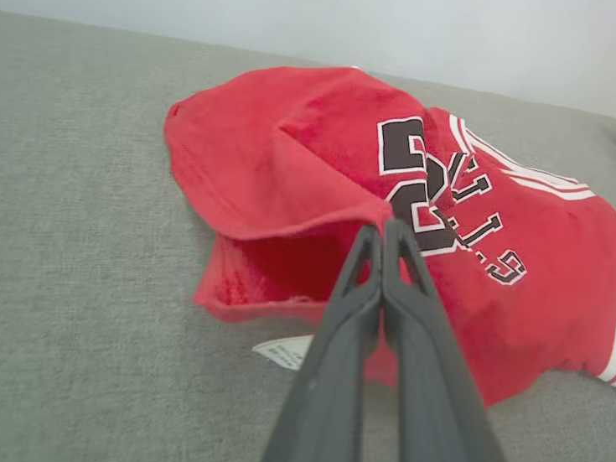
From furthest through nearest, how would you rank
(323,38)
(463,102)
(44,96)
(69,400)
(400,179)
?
(323,38), (463,102), (44,96), (400,179), (69,400)

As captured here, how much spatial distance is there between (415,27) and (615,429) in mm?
570

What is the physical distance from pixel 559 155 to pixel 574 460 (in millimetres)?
328

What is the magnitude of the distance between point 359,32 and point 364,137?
0.42 meters

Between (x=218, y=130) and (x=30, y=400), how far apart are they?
0.591 feet

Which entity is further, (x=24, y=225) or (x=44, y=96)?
(x=44, y=96)

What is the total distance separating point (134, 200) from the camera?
26.0 centimetres

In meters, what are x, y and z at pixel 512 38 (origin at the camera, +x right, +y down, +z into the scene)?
(0.337, -0.321, 0.615)

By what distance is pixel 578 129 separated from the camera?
488 millimetres

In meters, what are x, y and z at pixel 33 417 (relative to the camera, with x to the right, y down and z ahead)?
(-0.115, 0.079, 0.186)

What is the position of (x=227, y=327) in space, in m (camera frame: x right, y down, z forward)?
(-0.041, 0.050, 0.222)

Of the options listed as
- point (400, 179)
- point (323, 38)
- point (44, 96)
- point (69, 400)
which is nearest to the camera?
point (69, 400)

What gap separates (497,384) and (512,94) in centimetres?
64.3

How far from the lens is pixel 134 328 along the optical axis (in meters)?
0.21

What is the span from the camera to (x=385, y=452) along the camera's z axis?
0.19 m

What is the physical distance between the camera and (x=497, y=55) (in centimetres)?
63.4

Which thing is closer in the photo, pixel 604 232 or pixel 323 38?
pixel 604 232

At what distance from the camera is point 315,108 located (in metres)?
0.24

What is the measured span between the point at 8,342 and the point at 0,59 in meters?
0.24

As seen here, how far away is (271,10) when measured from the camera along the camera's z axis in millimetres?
554

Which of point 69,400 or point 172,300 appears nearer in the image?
point 69,400

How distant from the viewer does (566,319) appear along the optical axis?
0.25 meters

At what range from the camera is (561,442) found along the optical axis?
0.22m
